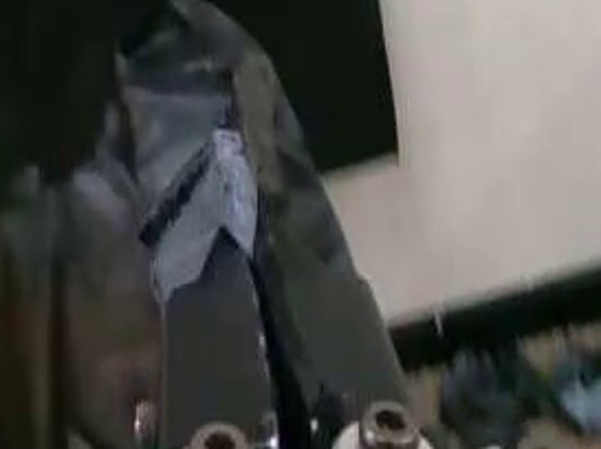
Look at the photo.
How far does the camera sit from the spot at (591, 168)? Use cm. 62.6 centimeters, roughly.
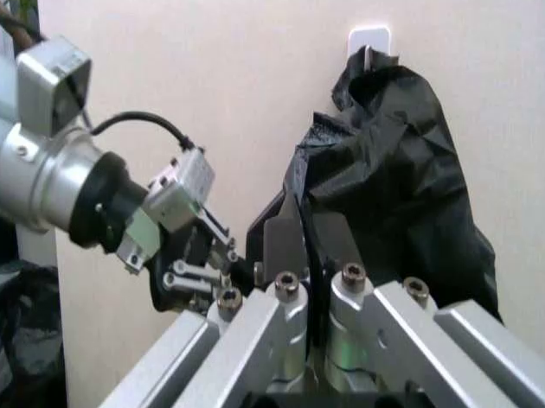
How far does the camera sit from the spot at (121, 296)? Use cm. 53.3 centimeters, roughly.
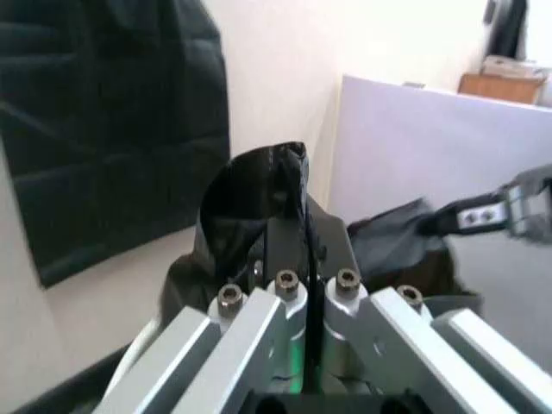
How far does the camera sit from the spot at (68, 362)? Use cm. 46.9 centimeters, roughly.
